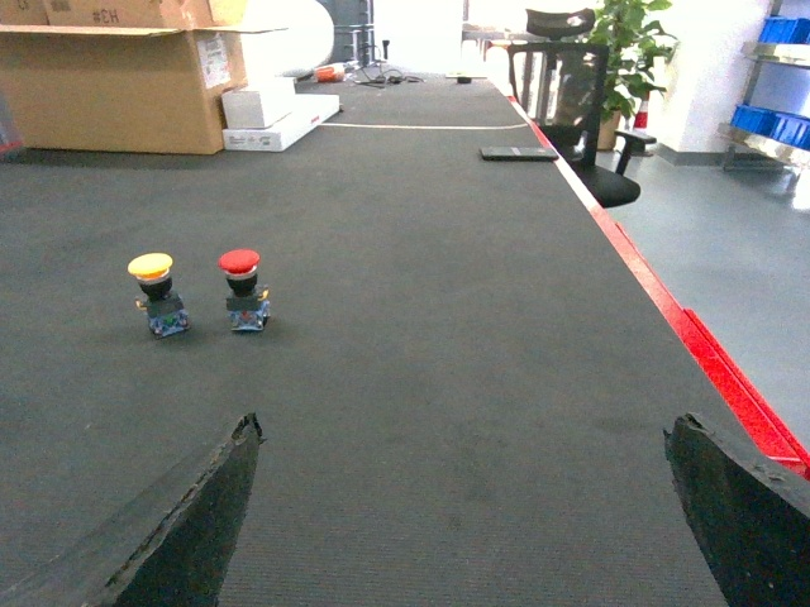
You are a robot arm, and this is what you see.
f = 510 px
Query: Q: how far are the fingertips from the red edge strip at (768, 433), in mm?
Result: 417 mm
